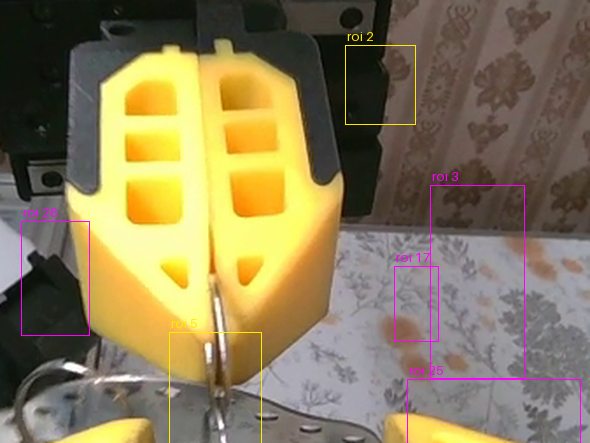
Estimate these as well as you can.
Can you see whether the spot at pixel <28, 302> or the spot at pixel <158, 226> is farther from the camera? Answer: spot at pixel <28, 302>
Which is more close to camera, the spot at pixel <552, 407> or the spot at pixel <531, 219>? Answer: spot at pixel <552, 407>
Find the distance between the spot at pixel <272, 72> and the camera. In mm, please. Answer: 140
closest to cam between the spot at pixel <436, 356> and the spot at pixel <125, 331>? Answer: spot at pixel <125, 331>
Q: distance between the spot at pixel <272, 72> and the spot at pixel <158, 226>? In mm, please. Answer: 42
